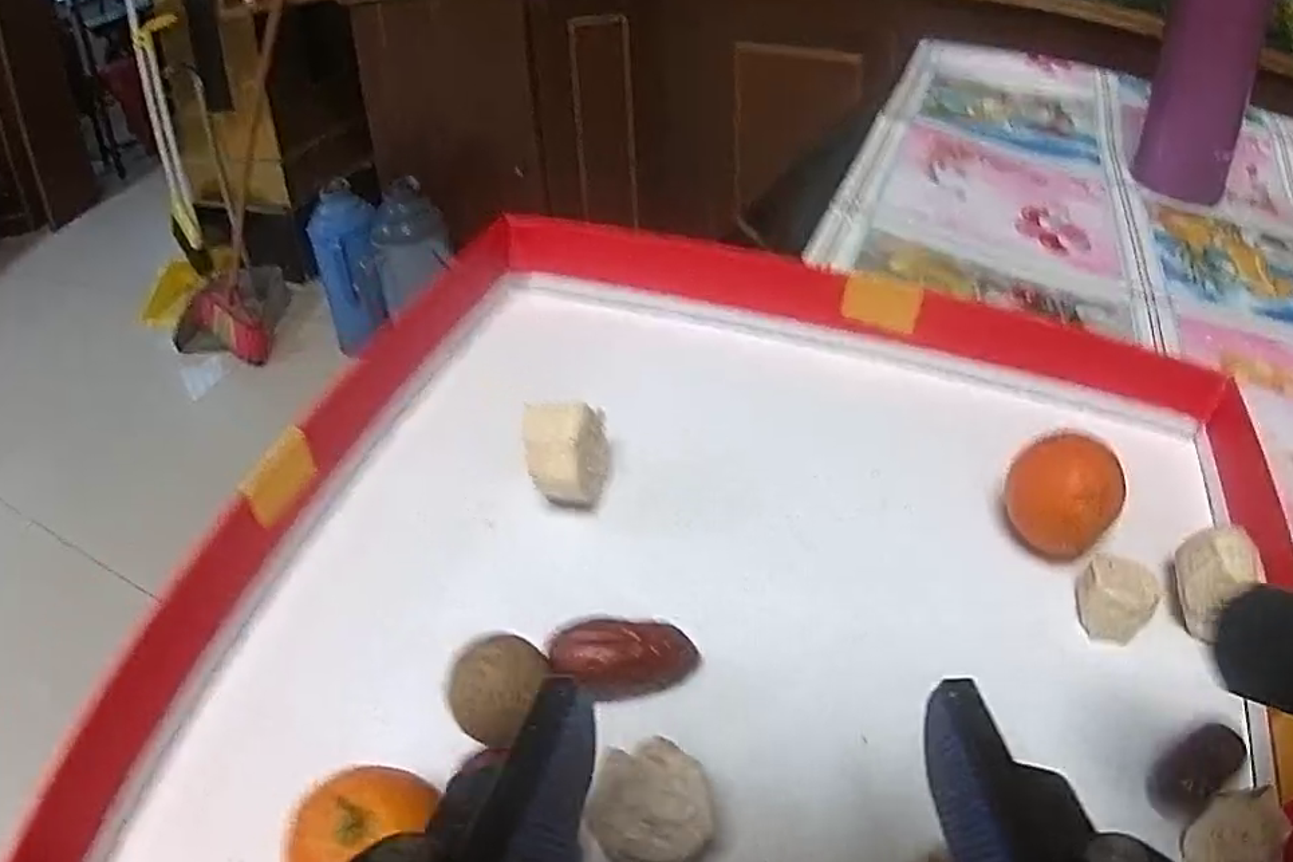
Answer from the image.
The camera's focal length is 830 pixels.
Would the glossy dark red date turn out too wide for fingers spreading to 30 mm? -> no
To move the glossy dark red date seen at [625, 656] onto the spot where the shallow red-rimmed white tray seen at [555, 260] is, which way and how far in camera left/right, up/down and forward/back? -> left 44 mm; up 114 mm; forward 111 mm
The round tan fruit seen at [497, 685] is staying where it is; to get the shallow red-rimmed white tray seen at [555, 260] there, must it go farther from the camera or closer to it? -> closer
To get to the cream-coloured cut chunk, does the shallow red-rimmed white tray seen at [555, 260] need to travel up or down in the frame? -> down
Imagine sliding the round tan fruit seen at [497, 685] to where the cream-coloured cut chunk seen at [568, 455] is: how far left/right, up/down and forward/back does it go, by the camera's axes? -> right 4 mm; up 46 mm; forward 46 mm
